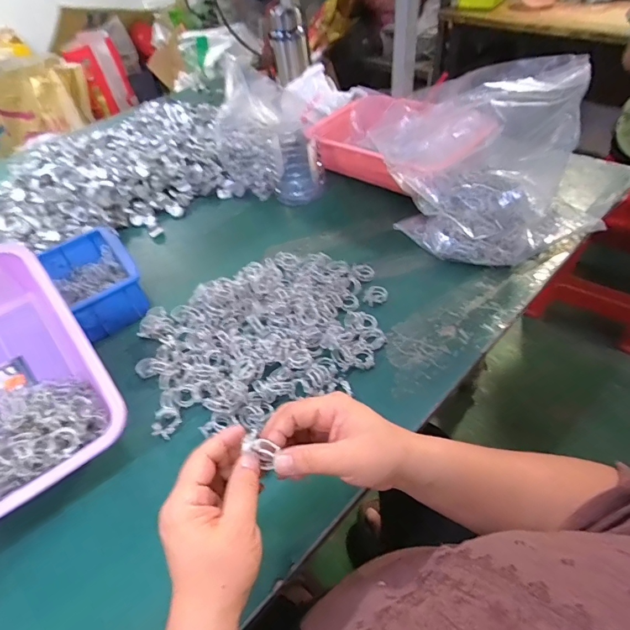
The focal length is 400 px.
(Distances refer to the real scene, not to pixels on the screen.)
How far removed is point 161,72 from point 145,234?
2.253 metres

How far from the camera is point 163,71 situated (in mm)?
2407

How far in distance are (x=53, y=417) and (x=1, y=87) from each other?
89.53 inches

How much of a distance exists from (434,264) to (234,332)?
0.301 m

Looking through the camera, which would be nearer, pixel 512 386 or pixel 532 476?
pixel 532 476

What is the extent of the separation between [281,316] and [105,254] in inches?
11.62

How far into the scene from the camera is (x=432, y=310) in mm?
530

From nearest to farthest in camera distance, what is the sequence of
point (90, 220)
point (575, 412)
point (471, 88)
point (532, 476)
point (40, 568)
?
point (532, 476), point (40, 568), point (471, 88), point (90, 220), point (575, 412)

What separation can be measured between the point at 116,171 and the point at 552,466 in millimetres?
821

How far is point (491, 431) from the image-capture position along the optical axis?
3.849ft

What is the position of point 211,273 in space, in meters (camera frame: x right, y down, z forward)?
(-0.181, -0.072, 0.698)

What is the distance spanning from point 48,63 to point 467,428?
2533mm

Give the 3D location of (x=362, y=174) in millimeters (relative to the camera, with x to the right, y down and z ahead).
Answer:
(85, -250, 711)

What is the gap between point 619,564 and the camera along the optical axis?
21.0 cm

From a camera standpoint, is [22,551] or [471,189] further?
[471,189]

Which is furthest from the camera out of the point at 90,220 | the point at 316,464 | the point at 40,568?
the point at 90,220

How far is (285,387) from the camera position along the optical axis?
443mm

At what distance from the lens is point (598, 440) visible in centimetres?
118.2

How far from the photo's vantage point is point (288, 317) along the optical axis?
1.680 feet

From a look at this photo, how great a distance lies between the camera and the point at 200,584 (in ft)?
0.801

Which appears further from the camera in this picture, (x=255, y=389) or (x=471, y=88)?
(x=471, y=88)

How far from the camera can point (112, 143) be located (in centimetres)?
84.7

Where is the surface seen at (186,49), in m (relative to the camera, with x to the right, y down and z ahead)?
(-0.665, -1.374, 2.067)
